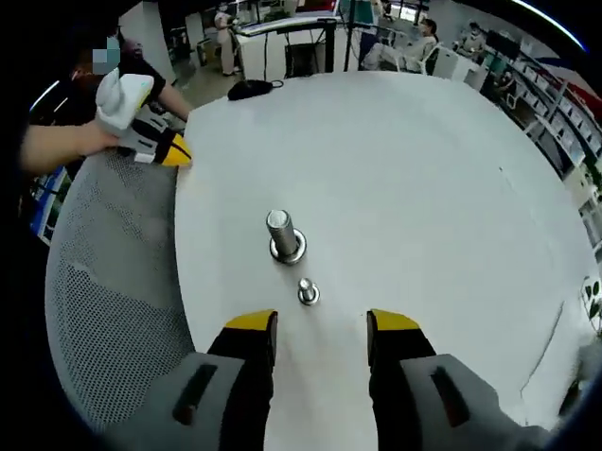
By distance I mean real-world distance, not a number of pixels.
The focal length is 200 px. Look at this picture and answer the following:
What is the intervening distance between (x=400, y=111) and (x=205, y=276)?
1.541ft

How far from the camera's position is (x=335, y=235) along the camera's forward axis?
8.45 inches

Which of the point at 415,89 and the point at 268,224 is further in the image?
the point at 415,89

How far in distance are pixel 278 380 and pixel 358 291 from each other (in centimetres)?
11.9

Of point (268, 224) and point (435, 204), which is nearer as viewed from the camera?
point (268, 224)

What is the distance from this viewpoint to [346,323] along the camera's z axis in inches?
6.65

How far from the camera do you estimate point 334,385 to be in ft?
0.455

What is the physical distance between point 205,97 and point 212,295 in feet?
9.477

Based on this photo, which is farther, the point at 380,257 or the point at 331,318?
the point at 380,257

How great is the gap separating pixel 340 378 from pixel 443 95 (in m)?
0.767

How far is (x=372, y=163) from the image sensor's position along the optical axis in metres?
0.265

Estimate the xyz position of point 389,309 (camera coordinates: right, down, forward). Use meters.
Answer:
(0.086, 0.084, 0.171)

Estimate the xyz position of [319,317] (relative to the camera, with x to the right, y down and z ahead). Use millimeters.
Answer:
(17, 87, 174)

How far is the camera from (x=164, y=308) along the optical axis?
18.5 cm

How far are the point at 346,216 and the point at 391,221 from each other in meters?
0.054

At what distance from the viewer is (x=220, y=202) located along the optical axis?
0.249 m

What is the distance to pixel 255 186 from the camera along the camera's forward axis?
257 mm

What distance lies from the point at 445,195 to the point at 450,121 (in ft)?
0.927

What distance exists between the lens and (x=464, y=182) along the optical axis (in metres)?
0.243

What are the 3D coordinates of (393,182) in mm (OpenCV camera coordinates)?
(125, -59, 246)

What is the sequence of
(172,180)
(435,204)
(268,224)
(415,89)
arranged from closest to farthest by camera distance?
(268,224) < (435,204) < (172,180) < (415,89)

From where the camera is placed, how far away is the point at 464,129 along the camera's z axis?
1.067ft

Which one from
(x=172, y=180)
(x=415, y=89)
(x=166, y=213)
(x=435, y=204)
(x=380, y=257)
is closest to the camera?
(x=380, y=257)
